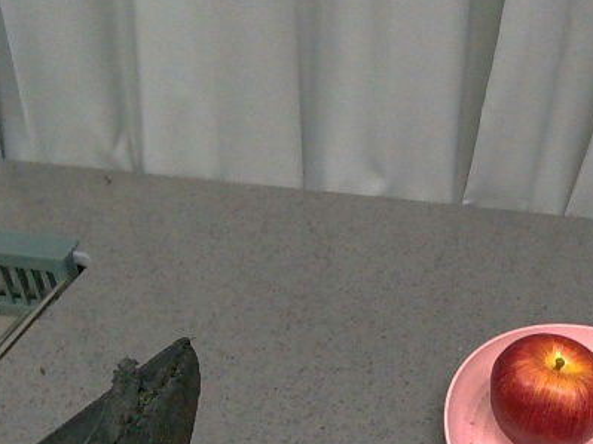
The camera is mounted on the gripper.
Question: need to line up on the apple near (550,386), how much each way
Give it in mm.
Answer: right by 97 mm, then down by 197 mm

Question: By how much should the gripper move forward to bring its tips level with the apple near (550,386)? Give it in mm.
Answer: 209 mm

